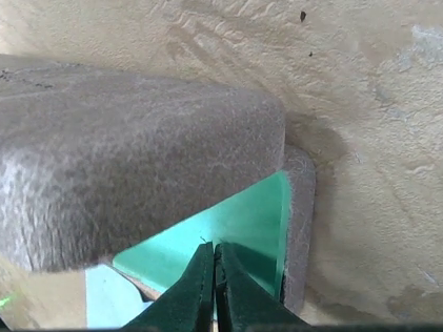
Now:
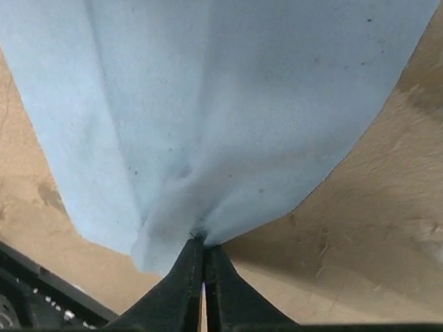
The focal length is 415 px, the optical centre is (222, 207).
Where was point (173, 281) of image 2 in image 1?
on the gripper
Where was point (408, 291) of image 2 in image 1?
out of view
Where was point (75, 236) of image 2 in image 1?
out of view
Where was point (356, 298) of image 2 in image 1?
out of view
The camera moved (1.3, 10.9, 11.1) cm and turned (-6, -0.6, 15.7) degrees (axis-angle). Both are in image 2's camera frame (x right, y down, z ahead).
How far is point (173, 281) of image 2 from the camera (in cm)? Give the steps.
In image 1: it moves with the camera, so can't triangulate
Depth by eye ≈ 10.2 cm
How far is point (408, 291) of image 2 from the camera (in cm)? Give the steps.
In image 1: out of view, so can't triangulate
Depth by eye ≈ 11.8 cm
